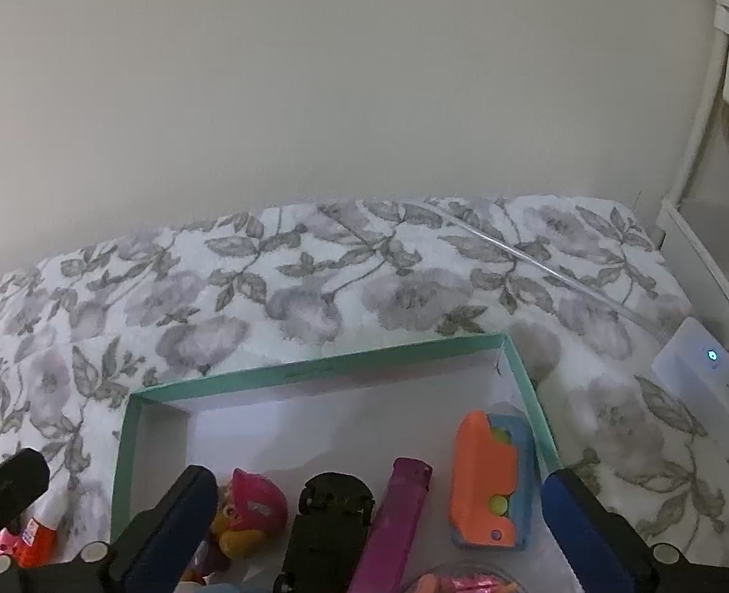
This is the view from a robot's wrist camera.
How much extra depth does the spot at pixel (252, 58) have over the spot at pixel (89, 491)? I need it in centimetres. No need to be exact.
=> 10
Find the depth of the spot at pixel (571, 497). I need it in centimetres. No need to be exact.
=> 8
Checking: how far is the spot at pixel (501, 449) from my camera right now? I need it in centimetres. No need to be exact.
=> 17
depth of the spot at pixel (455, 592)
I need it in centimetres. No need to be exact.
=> 12
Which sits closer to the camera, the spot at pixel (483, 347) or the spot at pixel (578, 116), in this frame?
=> spot at pixel (483, 347)
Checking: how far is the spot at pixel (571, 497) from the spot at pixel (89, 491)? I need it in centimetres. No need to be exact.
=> 27
